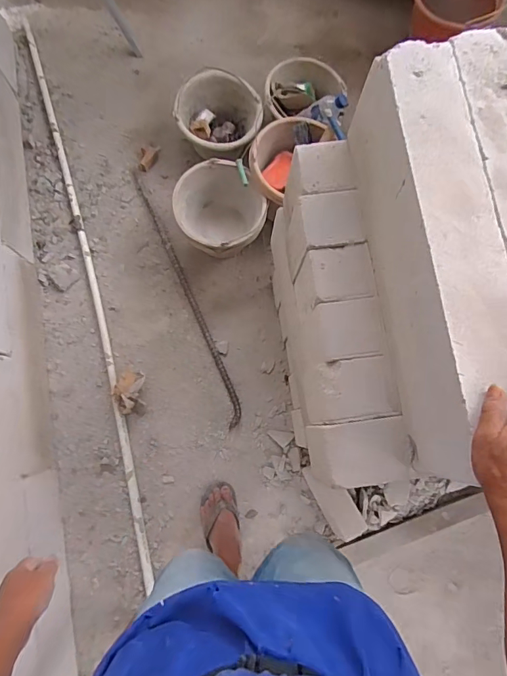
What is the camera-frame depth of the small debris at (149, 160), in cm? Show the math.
Opposite edges: (147, 146), (147, 171)
Actual size across the line of sight: about 7.9 cm
Size in pixels = 171 - 146 = 25 px
Focal length: about 440 px
Depth = focal length * actual size / size in pixels = 440 * 7.9 / 25 = 139.0 cm
